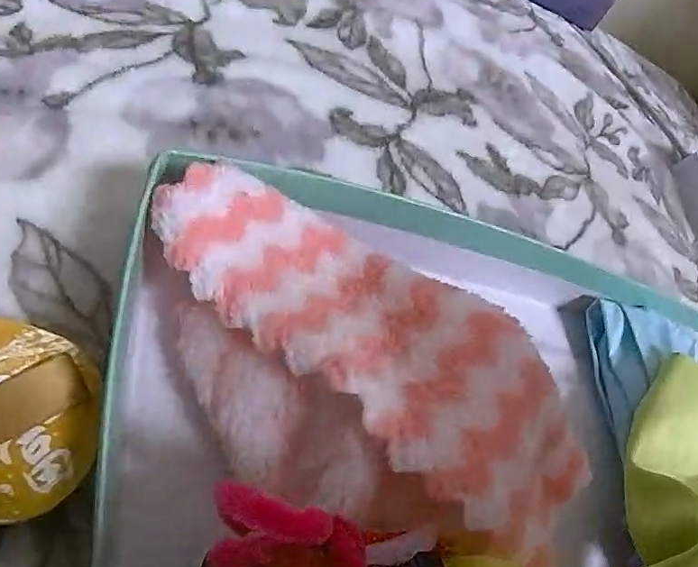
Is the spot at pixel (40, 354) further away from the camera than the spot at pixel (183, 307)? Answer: No
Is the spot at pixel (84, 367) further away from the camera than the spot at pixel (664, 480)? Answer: No
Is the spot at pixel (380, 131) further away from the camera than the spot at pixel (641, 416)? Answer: Yes
